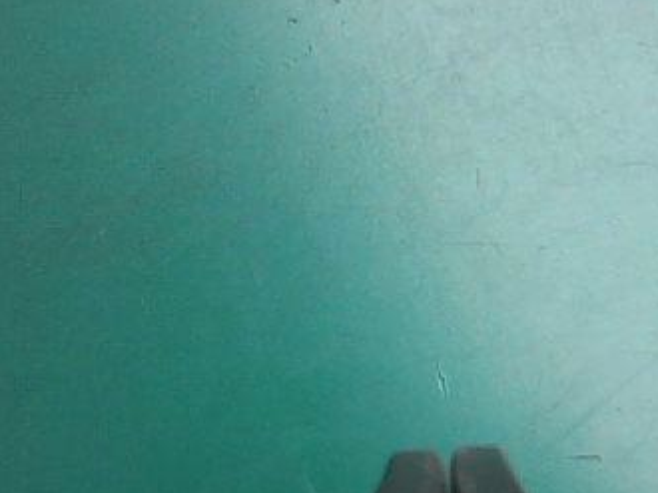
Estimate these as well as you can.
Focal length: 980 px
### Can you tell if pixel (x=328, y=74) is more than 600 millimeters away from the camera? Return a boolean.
False

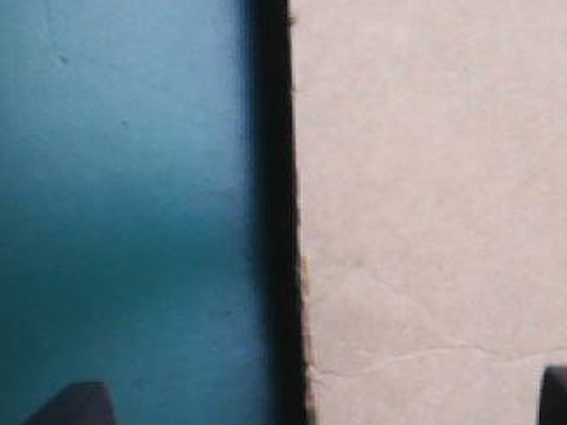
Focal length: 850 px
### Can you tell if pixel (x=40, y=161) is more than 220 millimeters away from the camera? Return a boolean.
False

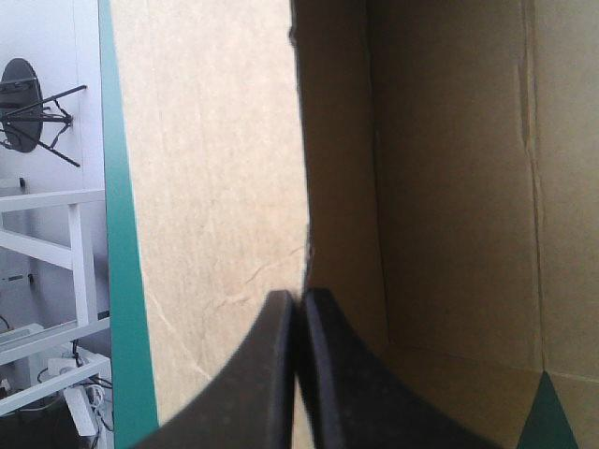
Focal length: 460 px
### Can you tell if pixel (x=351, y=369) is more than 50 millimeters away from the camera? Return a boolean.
True

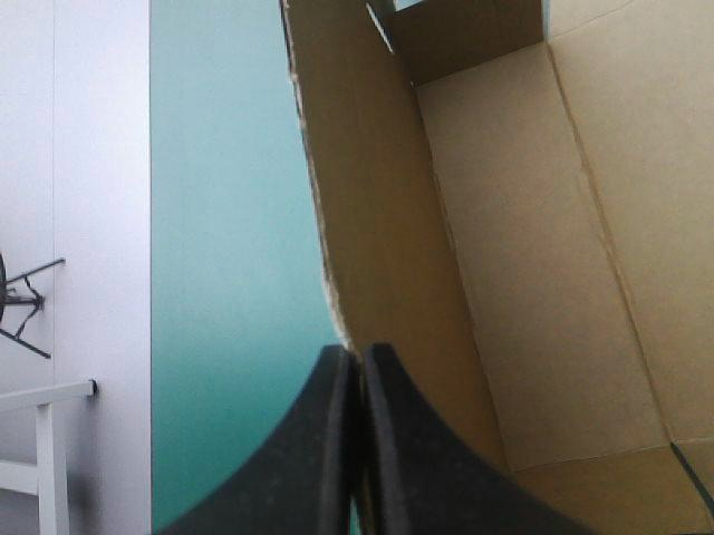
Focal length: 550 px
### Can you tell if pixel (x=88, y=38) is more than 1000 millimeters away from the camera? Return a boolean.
True

